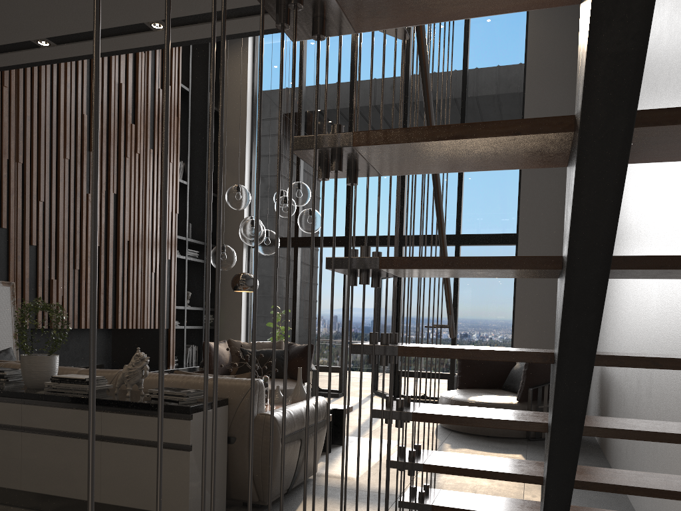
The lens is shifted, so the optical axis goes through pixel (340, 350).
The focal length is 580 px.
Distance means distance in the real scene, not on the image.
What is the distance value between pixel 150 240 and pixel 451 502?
249 inches

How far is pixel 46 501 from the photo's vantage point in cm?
342

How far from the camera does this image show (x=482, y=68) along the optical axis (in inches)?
333

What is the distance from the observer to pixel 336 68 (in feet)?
30.0

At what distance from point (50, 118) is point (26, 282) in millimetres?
1741

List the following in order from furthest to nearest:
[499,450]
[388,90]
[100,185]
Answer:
[388,90] → [100,185] → [499,450]

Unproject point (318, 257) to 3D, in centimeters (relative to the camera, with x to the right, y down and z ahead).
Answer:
(-36, -149, 935)

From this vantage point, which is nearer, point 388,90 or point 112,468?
point 112,468

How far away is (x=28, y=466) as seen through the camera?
3.43 meters

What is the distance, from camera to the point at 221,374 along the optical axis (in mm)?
7329

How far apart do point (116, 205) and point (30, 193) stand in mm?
1270

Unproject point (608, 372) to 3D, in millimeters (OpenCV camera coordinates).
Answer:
(2533, 207, 5496)

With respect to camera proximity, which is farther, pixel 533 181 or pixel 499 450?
pixel 533 181

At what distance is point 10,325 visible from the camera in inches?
219

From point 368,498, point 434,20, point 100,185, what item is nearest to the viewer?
point 434,20

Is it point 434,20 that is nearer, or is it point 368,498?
point 434,20

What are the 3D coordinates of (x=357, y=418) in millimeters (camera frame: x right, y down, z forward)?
(209, 836, 7175)

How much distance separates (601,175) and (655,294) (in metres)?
2.97

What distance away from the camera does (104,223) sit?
6766 mm

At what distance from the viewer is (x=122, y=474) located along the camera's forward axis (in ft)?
10.6

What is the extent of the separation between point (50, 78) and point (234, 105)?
385 cm

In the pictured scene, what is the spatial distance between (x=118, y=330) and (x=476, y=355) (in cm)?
697

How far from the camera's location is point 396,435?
6137 millimetres
